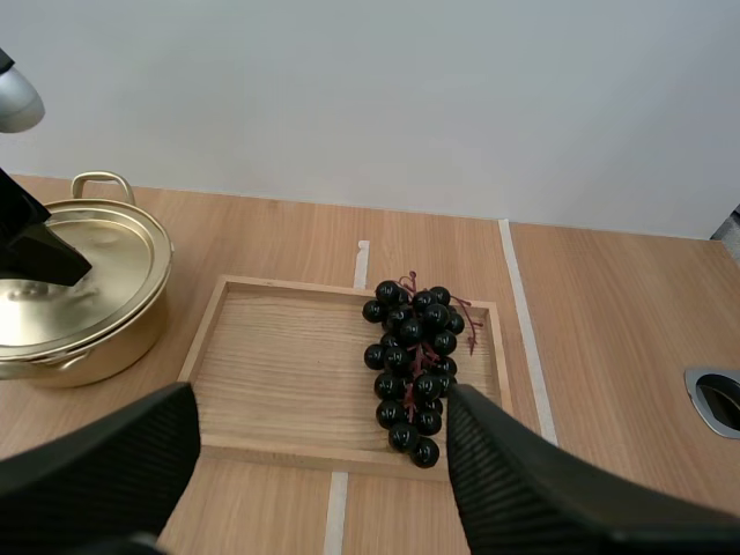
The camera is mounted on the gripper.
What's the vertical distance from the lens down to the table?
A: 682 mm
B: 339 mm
B: 339 mm
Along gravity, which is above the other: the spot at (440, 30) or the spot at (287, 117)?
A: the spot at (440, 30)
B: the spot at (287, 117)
A: the spot at (440, 30)
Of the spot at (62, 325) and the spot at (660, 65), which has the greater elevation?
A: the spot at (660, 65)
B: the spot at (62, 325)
A: the spot at (660, 65)
